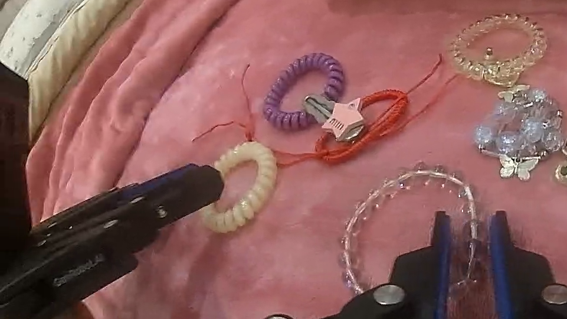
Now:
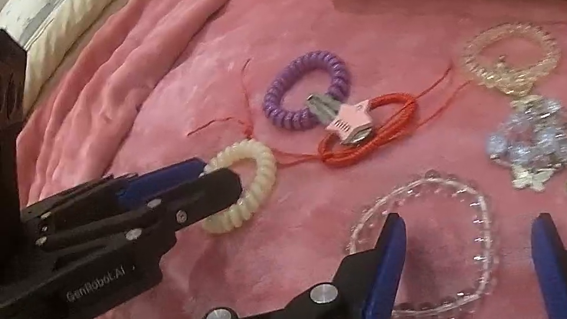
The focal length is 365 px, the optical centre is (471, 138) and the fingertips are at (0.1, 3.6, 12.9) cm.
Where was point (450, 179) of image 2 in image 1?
[438, 171]
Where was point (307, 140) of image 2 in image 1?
[305, 140]
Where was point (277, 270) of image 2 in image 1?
[277, 266]
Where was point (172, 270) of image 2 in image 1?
[177, 269]
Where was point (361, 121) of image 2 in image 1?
[354, 119]
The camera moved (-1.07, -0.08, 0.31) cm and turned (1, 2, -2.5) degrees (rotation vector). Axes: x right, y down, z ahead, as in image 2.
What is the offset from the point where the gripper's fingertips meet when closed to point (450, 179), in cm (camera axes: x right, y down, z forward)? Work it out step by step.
Match in image 1: (438, 171)
Lens distortion: small
Without the rotation = (438, 171) rotated by (-1, -2, 2.5) degrees = (423, 176)
Parallax in x = 423 - 450 = -27 px
Pixels from centre = 423 - 471 = -48 px
Depth = (focal length * move right - pixels from centre * move ahead) / parallax = (365 * (-1.07) - (-48) * 0.31) / (-27) = (-390.55 - (-14.88)) / (-27) = -375.67 / (-27) = 13.9 cm
Right of the camera = (x - centre x) * depth / focal length = (450 - 471) * 13.9 / 365 = -0.8 cm
Down from the camera = (y - centre y) * depth / focal length = (179 - 138) * 13.9 / 365 = 1.6 cm
From the fingertips = (right, down, depth) - fingertips = (-0.8, 1.6, 13.9) - (0.1, 3.6, 12.9) = (-0.9, -2.0, 1.0) cm
Would the fingertips close on that exact spot? maybe
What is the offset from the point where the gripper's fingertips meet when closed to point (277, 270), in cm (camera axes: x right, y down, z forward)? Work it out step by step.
Match in image 1: (277, 266)
Lens distortion: noticeable, but triangulation still works here
Without the rotation = (277, 266) rotated by (-1, -2, 2.5) degrees = (253, 267)
Parallax in x = 253 - 277 = -24 px
Pixels from centre = 253 - 471 = -218 px
Depth = (focal length * move right - pixels from centre * move ahead) / parallax = (365 * (-1.07) - (-218) * 0.31) / (-24) = (-390.55 - (-67.58)) / (-24) = -322.97 / (-24) = 13.5 cm
Right of the camera: about -8.4 cm
Down from the camera: about 5.7 cm
From the fingertips = (right, down, depth) - fingertips = (-8.4, 5.7, 13.5) - (0.1, 3.6, 12.9) = (-8.5, 2.1, 0.6) cm
Would the fingertips close on that exact spot? no
